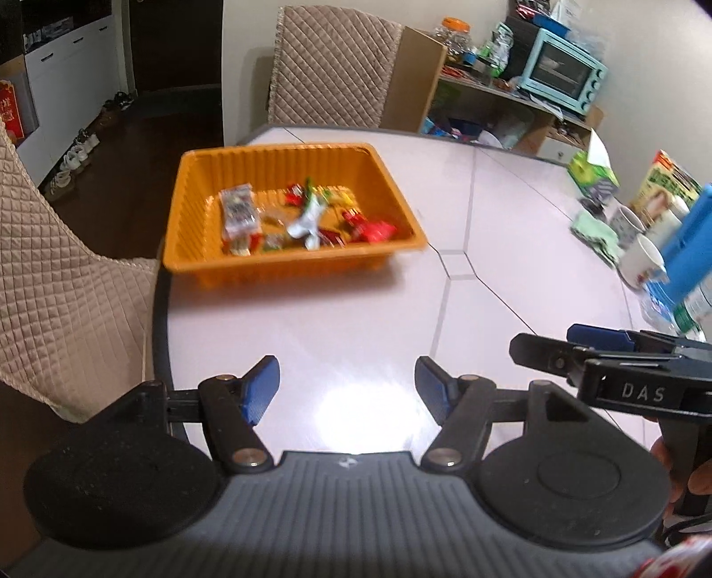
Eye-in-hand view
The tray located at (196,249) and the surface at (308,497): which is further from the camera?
tray located at (196,249)
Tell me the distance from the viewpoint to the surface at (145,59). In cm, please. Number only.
204.5
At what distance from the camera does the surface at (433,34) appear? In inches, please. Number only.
40.5
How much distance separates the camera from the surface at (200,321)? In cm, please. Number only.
32.7
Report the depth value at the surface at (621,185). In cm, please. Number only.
102.9
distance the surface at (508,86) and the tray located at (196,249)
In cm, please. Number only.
131.8
